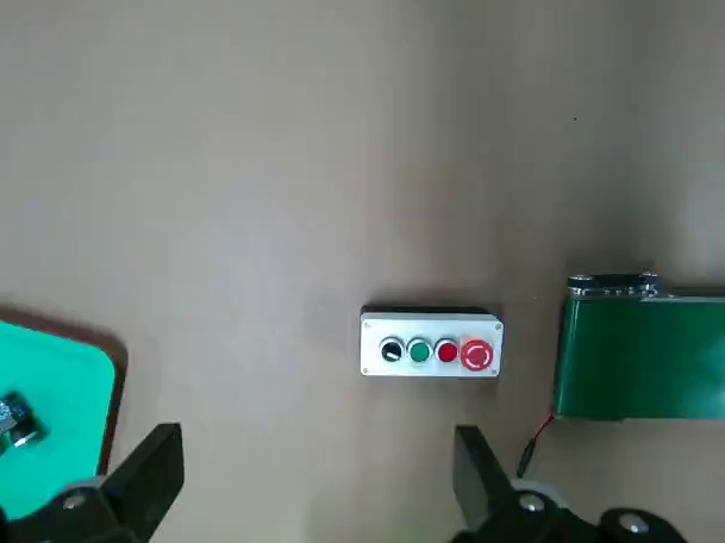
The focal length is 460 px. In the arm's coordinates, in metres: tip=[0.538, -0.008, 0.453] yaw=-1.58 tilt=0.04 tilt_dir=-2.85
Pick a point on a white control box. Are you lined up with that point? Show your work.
White control box: pixel (406, 344)
Going straight down, the gripper lands at: (341, 263)
Offset right in the picture ≈ 0.078 m
Offset up in the picture ≈ -0.090 m
Picture right, in the arm's axes = (cos(yaw), sin(yaw)) = (cos(-1.58), sin(-1.58)) = (-0.009, -1.000)
Picture up, in the arm's axes = (-sin(yaw), cos(yaw)) = (1.000, -0.009)
Move = offset right × picture right + offset up × picture up = 0.078 × (-0.009, -1.000) + (-0.090) × (1.000, -0.009) = (-0.091, -0.077) m
Goal = tip + move = (0.538, -0.008) + (-0.091, -0.077) = (0.447, -0.085) m
Length of the move = √((-0.091)² + (-0.077)²) = 0.119 m
Lined up (within 0.02 m)? 0.119 ≥ 0.02, so no
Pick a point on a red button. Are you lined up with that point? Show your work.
Red button: pixel (477, 353)
Going straight down, the gripper lands at: (341, 263)
Offset right in the picture ≈ 0.161 m
Offset up in the picture ≈ -0.098 m
Picture right, in the arm's axes = (cos(yaw), sin(yaw)) = (cos(-1.58), sin(-1.58)) = (-0.009, -1.000)
Picture up, in the arm's axes = (-sin(yaw), cos(yaw)) = (1.000, -0.009)
Move = offset right × picture right + offset up × picture up = 0.161 × (-0.009, -1.000) + (-0.098) × (1.000, -0.009) = (-0.099, -0.160) m
Goal = tip + move = (0.538, -0.008) + (-0.099, -0.160) = (0.439, -0.168) m
Length of the move = √((-0.099)² + (-0.160)²) = 0.188 m
Lined up (within 0.02 m)? 0.188 ≥ 0.02, so no
